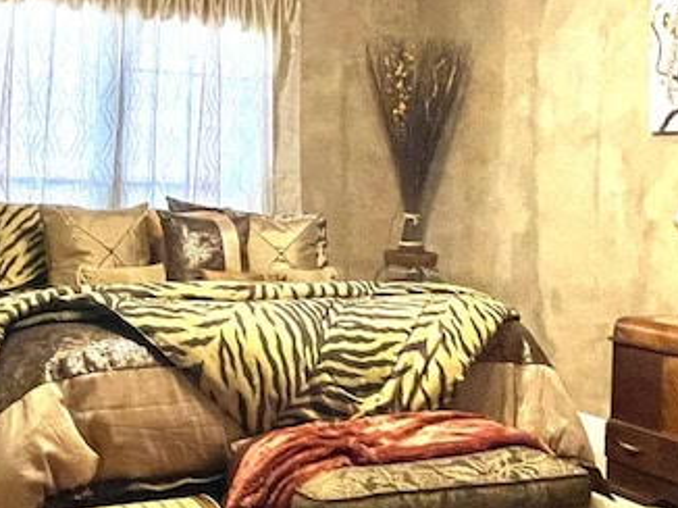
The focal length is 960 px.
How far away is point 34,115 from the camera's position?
14.6 ft

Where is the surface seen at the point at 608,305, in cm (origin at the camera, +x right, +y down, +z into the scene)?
(123, 22, 457)

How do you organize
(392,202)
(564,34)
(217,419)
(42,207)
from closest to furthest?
(217,419)
(42,207)
(564,34)
(392,202)

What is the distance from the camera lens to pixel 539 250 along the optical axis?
4.94m

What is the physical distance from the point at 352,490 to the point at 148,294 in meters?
1.03

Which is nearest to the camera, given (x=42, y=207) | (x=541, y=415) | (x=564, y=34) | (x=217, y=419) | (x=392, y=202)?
(x=217, y=419)

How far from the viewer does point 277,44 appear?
5.12 m

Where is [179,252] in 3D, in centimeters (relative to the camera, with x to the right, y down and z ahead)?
(-66, -1, 398)

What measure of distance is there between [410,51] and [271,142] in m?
1.07

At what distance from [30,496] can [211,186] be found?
2.71 metres

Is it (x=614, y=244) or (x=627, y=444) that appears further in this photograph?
(x=614, y=244)

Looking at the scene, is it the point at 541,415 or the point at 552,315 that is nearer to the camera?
the point at 541,415

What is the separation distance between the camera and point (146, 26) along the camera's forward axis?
15.5 ft

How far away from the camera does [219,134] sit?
495 centimetres

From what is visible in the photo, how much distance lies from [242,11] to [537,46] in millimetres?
1543

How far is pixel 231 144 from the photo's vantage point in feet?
16.5

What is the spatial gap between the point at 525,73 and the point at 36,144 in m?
2.50

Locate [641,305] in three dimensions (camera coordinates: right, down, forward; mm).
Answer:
(1320, 213, 4384)

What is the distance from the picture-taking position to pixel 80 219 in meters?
3.89

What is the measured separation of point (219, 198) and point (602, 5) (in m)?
2.11

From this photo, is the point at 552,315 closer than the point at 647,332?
No

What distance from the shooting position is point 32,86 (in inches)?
175

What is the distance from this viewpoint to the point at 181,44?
4834 millimetres
